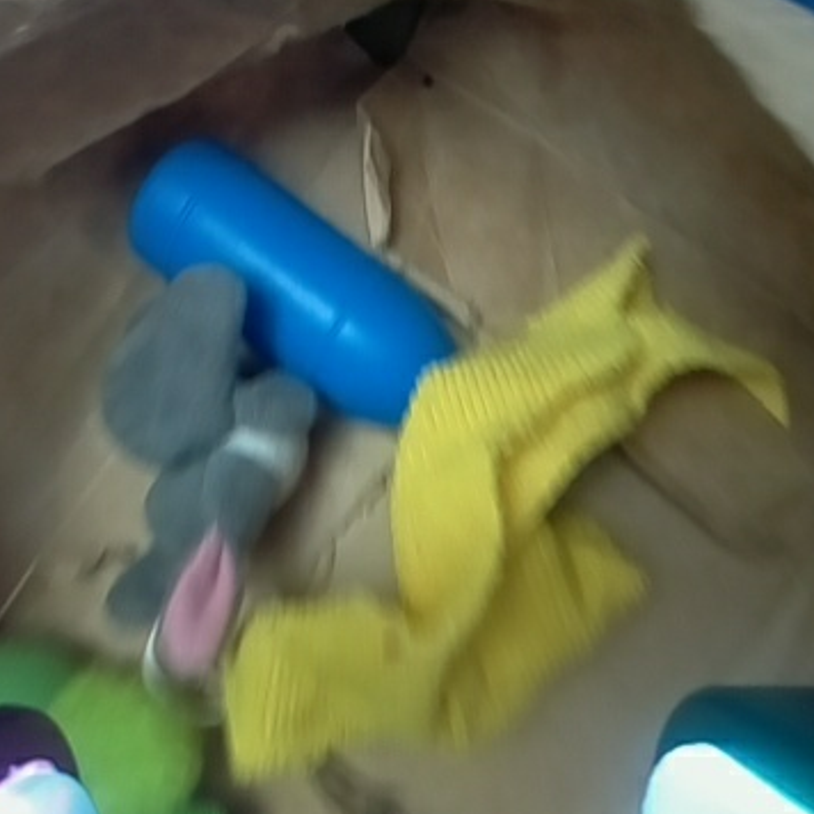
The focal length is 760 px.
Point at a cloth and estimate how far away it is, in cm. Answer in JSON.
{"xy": [348, 655], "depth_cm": 12.7}
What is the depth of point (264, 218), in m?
0.165
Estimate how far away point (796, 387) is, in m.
0.173
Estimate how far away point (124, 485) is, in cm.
19.3
